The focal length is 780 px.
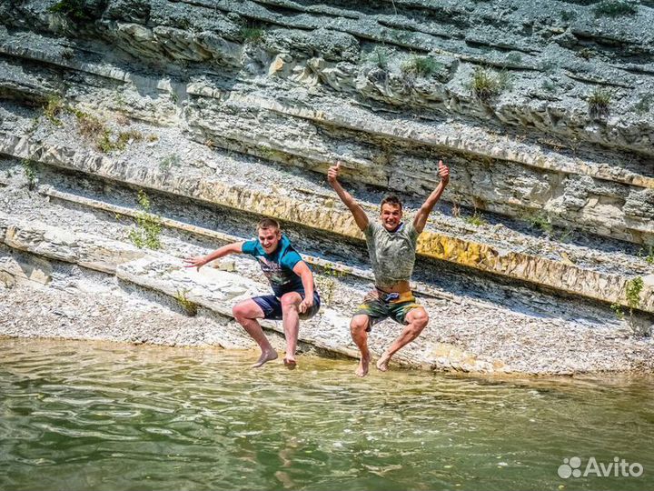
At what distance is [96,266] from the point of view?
12555 millimetres

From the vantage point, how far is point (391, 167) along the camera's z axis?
550 inches

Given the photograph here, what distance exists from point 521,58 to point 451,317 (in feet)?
16.0

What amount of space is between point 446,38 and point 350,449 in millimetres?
9626

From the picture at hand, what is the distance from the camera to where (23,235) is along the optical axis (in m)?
12.8

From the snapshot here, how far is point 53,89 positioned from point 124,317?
6199 millimetres

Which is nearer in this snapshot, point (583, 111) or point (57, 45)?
point (583, 111)

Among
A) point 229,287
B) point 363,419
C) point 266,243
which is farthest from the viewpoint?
point 229,287

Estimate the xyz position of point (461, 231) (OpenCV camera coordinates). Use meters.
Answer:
(2.29, -0.24, 13.26)

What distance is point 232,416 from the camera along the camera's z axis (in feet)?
22.7

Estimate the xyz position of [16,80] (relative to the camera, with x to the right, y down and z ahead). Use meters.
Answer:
(-6.04, -3.21, 15.20)

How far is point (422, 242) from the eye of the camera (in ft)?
40.1

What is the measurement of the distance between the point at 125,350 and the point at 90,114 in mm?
6634

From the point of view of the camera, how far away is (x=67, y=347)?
34.1 ft

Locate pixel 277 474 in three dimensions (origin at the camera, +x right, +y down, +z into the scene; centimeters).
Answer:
(-35, 161, 551)

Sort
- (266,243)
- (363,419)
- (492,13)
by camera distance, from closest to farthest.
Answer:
(363,419)
(266,243)
(492,13)

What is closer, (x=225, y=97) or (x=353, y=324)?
(x=353, y=324)

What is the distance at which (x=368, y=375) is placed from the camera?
31.0 feet

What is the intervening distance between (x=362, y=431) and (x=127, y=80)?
36.0ft

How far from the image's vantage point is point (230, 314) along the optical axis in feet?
37.0

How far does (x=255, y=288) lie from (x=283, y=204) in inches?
73.4

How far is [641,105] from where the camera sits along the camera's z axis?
12.3 meters

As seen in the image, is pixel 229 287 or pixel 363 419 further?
pixel 229 287
